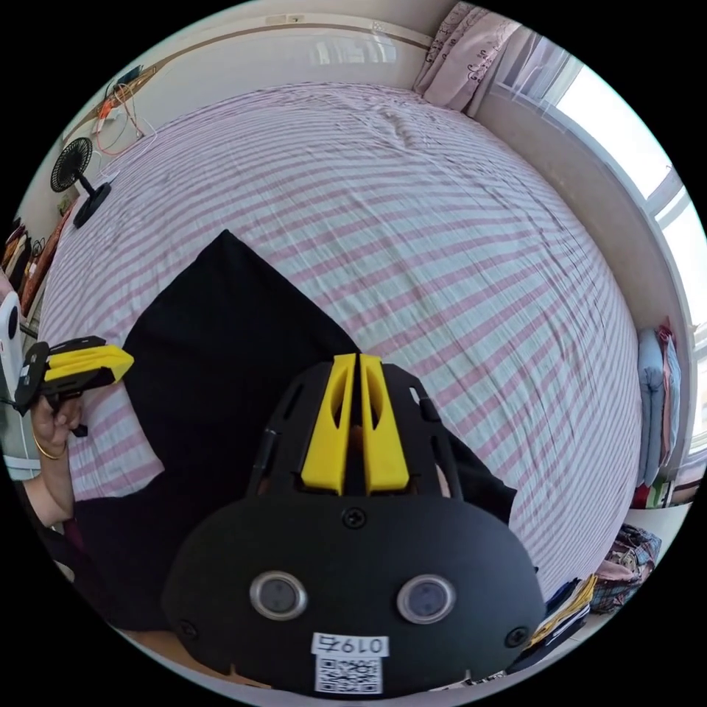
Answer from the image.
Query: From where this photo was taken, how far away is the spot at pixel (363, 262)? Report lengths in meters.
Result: 0.196
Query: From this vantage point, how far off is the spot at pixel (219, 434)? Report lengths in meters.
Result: 0.139
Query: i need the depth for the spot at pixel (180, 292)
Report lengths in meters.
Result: 0.160
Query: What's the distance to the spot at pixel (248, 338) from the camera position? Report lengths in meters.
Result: 0.161
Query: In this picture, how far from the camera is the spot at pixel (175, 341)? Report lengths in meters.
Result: 0.148
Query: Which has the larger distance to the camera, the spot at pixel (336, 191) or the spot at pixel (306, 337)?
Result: spot at pixel (336, 191)
